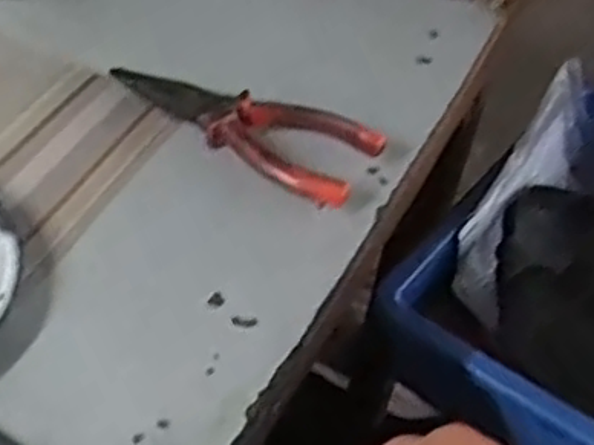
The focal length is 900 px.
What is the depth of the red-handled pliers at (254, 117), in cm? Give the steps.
Opposite edges: (109, 69), (349, 189)
Physical size parallel to the image plane ≈ 13.9 cm
Size in the image = √((349 − 109)² + (189 − 69)²) = 268 px
Distance = focal length × physical size ÷ size in the image = 900 × 13.9 ÷ 268 = 46.7 cm
